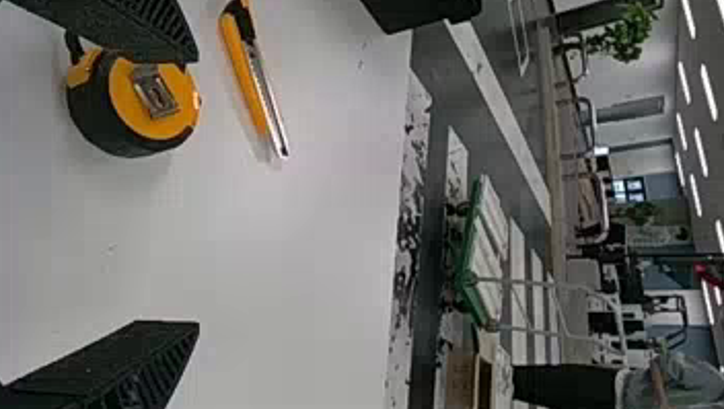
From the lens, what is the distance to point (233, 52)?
38.9cm

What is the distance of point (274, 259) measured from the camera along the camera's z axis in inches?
16.50

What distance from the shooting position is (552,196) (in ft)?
22.111

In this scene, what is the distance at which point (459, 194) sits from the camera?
322.9 centimetres

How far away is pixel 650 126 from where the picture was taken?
10421 millimetres

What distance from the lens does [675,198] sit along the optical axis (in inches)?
424.58

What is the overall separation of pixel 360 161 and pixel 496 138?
4127 mm

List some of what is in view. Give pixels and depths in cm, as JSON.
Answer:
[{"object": "knife", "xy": [256, 77], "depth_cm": 39.9}, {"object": "tape measure", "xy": [151, 103], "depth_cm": 27.6}]

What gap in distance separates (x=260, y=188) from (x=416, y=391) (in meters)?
2.142

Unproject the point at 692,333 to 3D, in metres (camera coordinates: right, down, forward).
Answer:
(7.373, 2.895, 9.973)

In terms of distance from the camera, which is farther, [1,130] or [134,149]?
[134,149]

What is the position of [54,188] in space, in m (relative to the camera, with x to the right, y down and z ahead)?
(-0.182, -0.010, 0.262)

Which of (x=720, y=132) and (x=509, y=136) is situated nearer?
(x=509, y=136)

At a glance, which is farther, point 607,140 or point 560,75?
point 607,140

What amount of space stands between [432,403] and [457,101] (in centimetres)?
218.3

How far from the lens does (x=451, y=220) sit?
9.904 feet

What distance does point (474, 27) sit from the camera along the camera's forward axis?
4.358 metres

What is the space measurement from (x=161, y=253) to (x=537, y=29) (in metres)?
8.970
